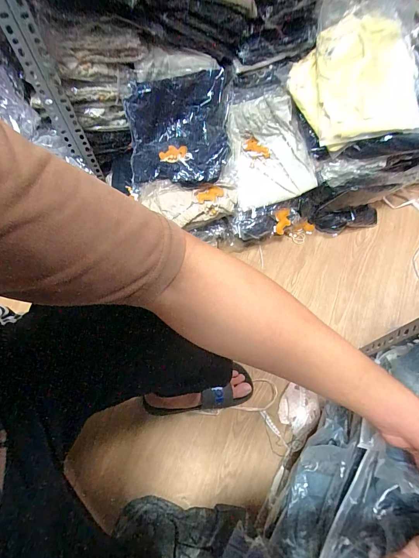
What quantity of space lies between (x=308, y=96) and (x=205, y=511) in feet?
3.349

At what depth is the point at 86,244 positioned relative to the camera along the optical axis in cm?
19.0

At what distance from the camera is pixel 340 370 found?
266 mm

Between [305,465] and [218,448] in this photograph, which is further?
[218,448]

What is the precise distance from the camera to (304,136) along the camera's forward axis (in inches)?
32.80

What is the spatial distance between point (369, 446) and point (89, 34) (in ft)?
3.037

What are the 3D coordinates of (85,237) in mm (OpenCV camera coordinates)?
(-76, -25, 189)

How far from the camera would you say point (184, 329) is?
26.7cm

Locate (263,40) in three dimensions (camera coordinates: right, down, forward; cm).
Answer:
(14.4, -64.0, 83.0)

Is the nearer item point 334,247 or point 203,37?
point 203,37

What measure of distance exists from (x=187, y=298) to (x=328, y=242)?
822 millimetres

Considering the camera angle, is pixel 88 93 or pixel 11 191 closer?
pixel 11 191

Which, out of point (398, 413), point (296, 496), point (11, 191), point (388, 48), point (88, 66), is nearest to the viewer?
point (11, 191)

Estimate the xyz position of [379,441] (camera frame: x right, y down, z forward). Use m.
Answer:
(0.225, 0.215, 0.410)

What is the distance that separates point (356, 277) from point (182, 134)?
2.065 ft

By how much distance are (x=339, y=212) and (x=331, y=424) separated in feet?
2.046

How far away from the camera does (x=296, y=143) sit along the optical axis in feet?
2.699

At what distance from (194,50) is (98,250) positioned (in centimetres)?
77.2

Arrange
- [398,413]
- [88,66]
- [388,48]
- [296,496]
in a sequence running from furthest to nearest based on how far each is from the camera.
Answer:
[388,48]
[88,66]
[296,496]
[398,413]

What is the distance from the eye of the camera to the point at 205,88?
0.810m

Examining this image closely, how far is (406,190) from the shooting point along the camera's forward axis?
107.3 centimetres

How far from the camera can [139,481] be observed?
26.78 inches

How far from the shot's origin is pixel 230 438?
28.33 inches
